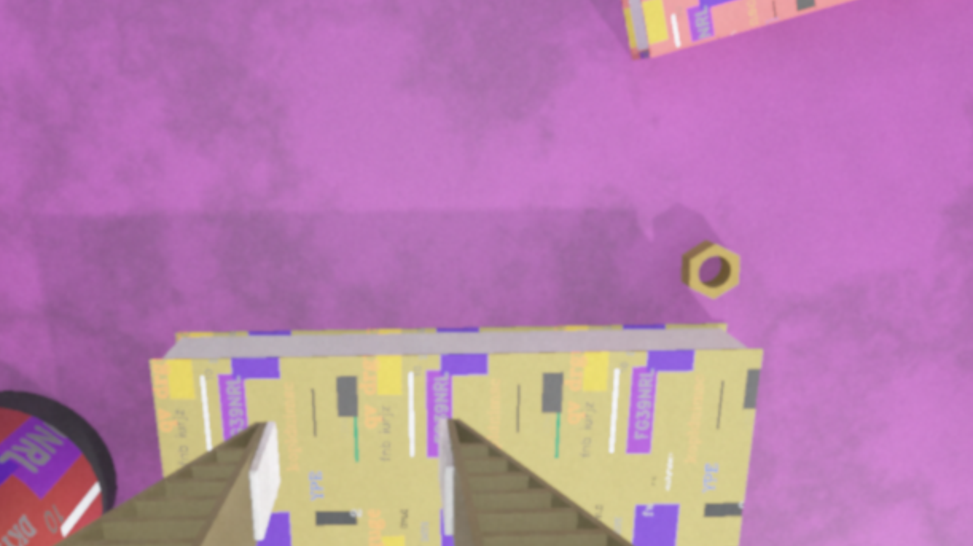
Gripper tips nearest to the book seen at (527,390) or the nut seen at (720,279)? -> the book
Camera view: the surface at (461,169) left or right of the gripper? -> right
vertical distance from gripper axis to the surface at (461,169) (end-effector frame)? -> up 6.0 cm
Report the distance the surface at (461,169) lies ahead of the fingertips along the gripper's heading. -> roughly 7.8 cm
